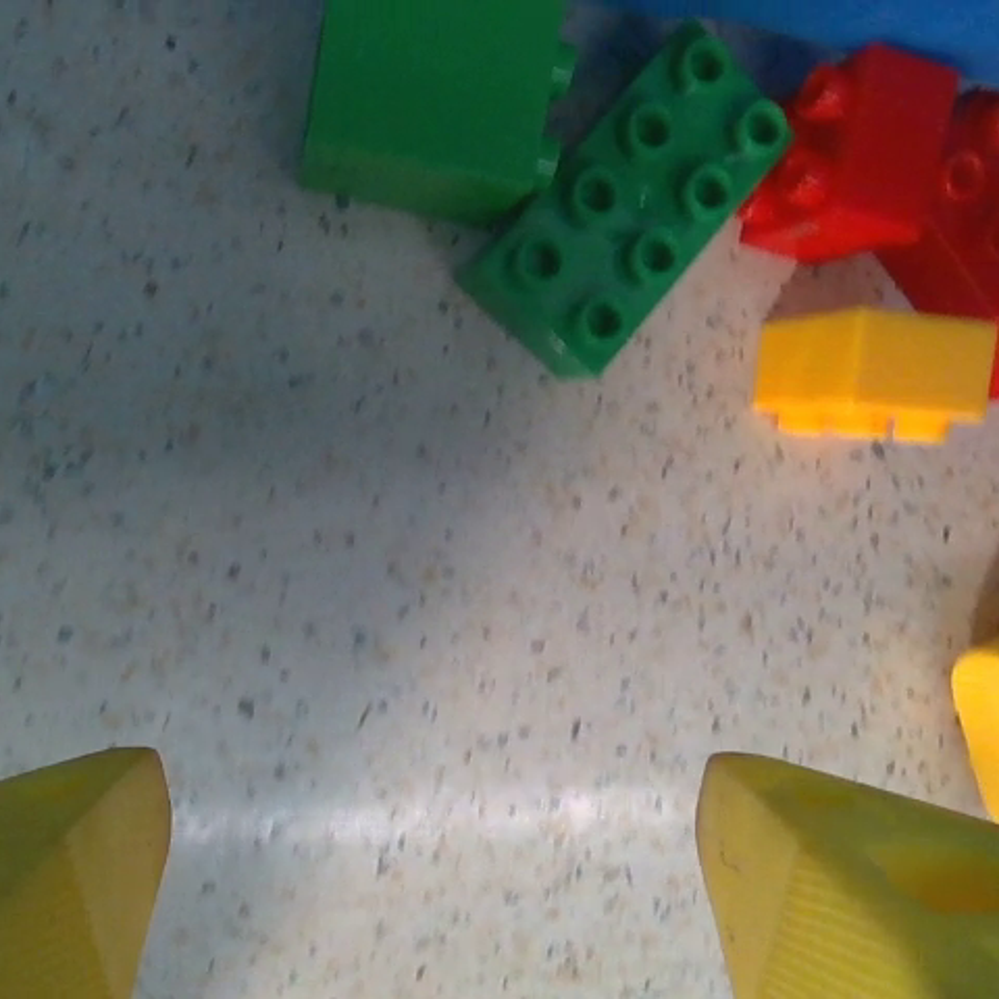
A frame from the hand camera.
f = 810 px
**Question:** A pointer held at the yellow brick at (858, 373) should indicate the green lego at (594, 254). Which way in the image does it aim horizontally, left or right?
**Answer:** left

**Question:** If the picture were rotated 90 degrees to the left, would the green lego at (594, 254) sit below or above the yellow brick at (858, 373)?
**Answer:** below

